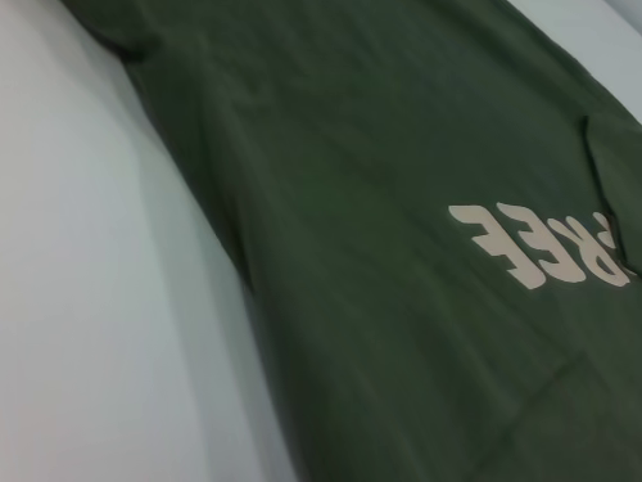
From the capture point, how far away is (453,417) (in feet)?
0.894

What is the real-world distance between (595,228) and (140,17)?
286mm

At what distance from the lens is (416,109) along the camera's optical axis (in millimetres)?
446

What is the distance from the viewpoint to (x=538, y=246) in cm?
40.5

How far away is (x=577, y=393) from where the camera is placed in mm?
326

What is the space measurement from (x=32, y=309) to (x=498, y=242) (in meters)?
0.237

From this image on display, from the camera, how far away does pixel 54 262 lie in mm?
233

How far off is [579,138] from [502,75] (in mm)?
70

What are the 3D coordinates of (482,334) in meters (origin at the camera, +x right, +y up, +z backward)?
(0.065, -0.038, -0.319)

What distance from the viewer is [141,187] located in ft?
0.912

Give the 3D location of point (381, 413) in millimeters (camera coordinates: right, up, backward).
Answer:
(19, -53, -241)

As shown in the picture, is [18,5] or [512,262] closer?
[18,5]

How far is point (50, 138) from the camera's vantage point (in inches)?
10.69

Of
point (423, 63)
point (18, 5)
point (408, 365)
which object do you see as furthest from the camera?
point (423, 63)

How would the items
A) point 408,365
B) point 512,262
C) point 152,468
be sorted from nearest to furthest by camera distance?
point 152,468, point 408,365, point 512,262

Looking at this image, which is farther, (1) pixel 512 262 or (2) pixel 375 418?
(1) pixel 512 262

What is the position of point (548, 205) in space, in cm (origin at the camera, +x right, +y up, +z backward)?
(12.9, 2.0, -44.9)

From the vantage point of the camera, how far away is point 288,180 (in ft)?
1.067

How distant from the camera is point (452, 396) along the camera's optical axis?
27.9cm

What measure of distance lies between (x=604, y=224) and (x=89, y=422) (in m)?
0.356

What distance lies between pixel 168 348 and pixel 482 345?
0.135 metres

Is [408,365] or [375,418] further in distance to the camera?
[408,365]

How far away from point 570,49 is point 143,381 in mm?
623
